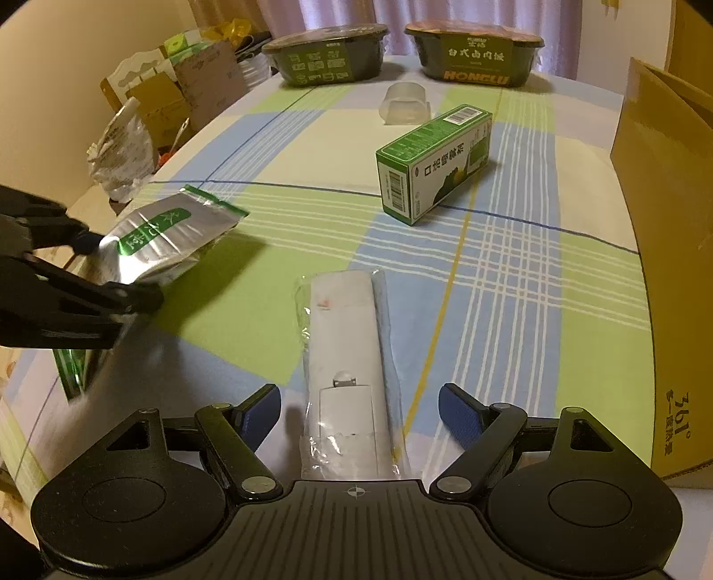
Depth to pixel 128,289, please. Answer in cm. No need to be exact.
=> 17
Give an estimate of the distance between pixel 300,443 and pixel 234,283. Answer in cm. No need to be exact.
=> 13
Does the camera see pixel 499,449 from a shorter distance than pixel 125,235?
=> Yes
